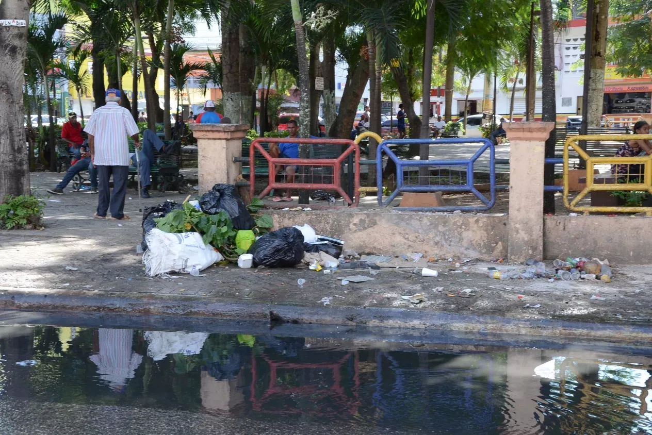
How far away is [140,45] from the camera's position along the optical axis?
16.5 meters

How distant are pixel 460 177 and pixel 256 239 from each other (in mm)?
2669

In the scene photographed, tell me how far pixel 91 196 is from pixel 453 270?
9005mm

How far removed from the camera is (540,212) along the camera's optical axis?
7645mm

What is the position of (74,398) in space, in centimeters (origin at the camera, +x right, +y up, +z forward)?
(-157, -114, 438)

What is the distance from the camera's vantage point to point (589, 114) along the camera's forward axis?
17734 mm

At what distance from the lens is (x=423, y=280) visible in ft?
23.5

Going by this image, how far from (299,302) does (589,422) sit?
3.01m

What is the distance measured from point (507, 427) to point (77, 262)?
5.54 meters

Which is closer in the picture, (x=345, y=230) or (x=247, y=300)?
(x=247, y=300)

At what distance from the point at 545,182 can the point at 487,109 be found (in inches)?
2507

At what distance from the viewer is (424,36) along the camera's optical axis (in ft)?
55.0

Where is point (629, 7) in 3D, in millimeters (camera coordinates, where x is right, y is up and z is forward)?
(10721, 7424, 24672)

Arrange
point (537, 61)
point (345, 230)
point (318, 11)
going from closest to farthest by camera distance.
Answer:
point (345, 230), point (318, 11), point (537, 61)

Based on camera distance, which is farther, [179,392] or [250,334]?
[250,334]

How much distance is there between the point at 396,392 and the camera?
14.9 feet

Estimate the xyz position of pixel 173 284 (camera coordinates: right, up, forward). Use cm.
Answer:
(-154, -68, 707)

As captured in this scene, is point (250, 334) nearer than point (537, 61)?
Yes

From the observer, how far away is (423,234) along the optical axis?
26.7 feet

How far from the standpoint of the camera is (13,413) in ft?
13.5

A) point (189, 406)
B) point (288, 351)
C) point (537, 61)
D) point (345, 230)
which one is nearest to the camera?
point (189, 406)

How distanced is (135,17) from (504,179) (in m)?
9.41

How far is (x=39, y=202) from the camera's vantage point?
9.90 metres
